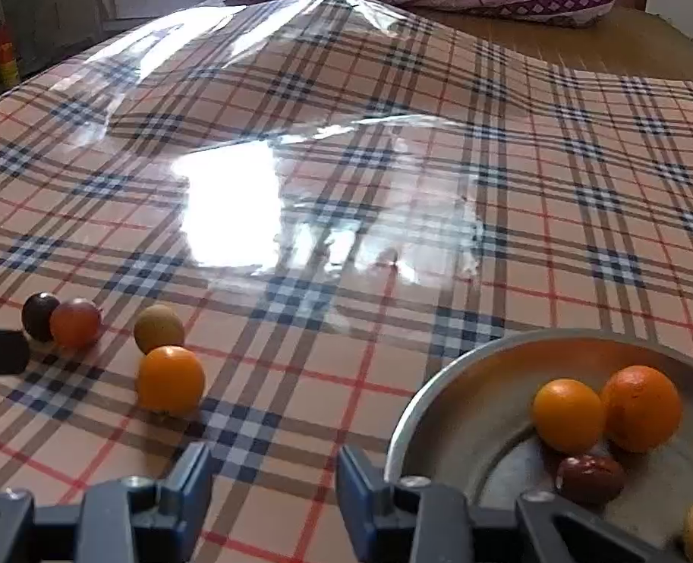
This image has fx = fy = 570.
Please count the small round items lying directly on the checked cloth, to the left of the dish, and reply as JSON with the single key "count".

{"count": 4}

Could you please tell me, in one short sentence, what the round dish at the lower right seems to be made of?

It seems to be made of metal.

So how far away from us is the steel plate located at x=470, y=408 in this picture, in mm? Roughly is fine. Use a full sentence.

From the look of it, the steel plate located at x=470, y=408 is 246 millimetres from the camera.

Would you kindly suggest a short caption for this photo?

Gripper over small fruits on a plaid tablecloth

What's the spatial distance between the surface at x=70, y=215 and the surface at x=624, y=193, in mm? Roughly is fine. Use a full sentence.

The estimated distance from the surface at x=624, y=193 to the surface at x=70, y=215 is 459 millimetres.

